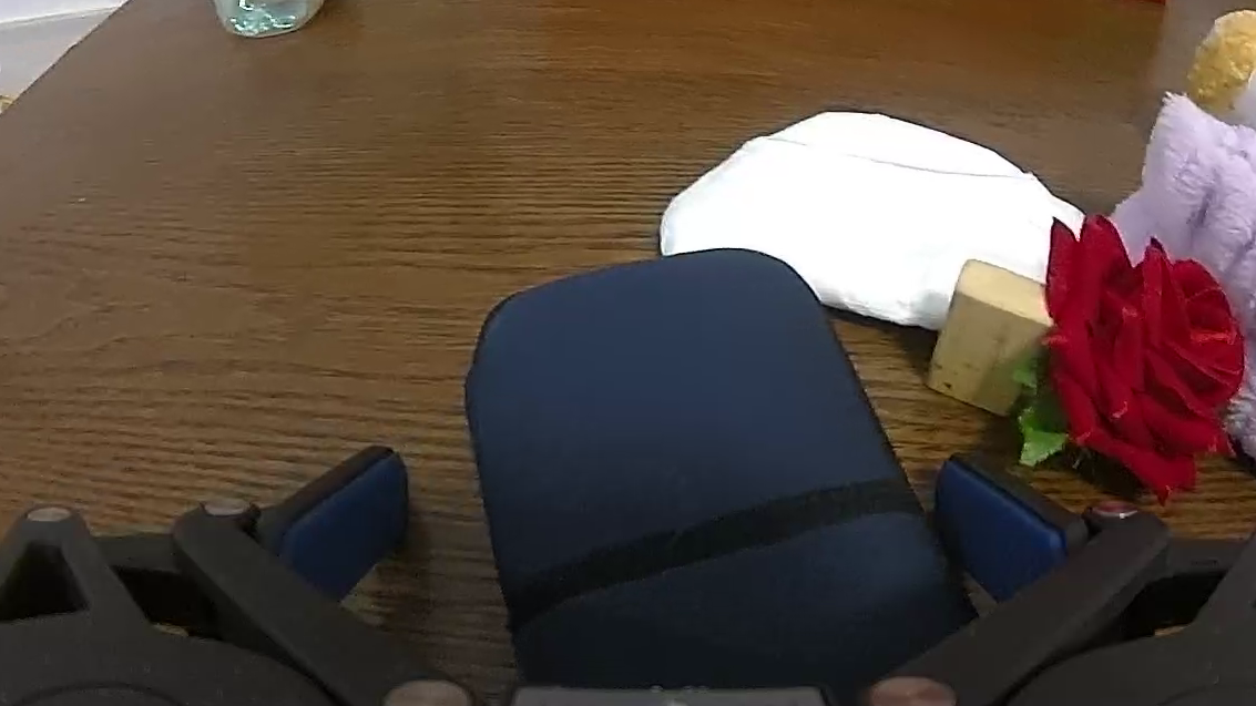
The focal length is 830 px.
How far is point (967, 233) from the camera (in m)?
0.20
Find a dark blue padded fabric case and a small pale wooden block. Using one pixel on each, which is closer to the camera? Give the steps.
Dark blue padded fabric case: pixel (697, 497), depth ≈ 12.6 cm
Small pale wooden block: pixel (999, 316), depth ≈ 15.3 cm
Depths: 12.6 < 15.3
Closer to the camera: dark blue padded fabric case
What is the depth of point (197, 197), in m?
0.23
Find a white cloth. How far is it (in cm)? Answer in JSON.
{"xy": [876, 206], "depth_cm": 20.2}
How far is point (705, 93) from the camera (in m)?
0.28
